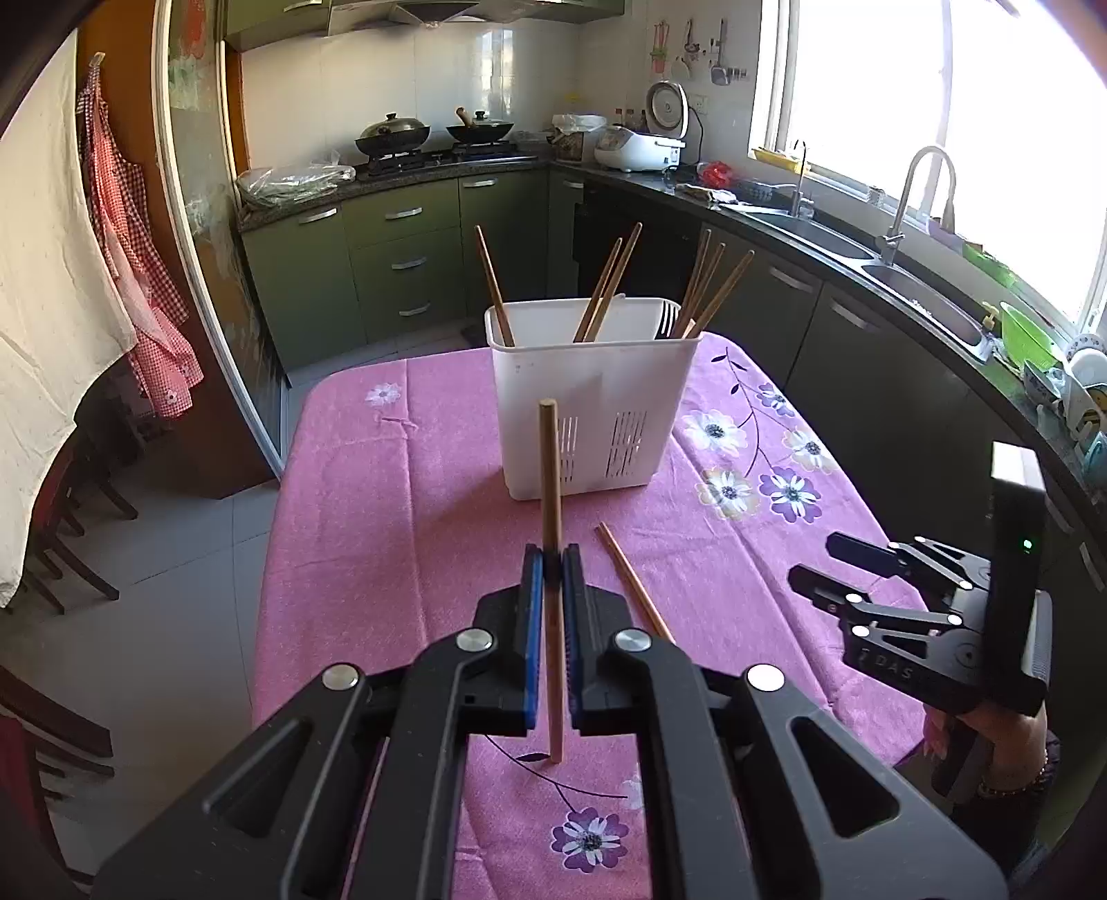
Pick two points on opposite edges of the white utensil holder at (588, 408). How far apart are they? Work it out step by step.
Real size: about 13.5 cm
Edges: (497, 404), (686, 380)
Apparent size = sqrt((686 - 497)^2 + (404 - 380)^2) = 191 px
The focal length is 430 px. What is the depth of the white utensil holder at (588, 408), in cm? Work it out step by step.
Depth = focal length * real size / apparent size = 430 * 13.5 / 191 = 30.4 cm
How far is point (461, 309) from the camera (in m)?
1.833
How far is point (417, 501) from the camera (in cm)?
36.3
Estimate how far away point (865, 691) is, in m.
0.232
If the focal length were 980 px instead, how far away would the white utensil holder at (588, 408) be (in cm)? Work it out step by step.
Depth = focal length * real size / apparent size = 980 * 13.5 / 191 = 69.3 cm
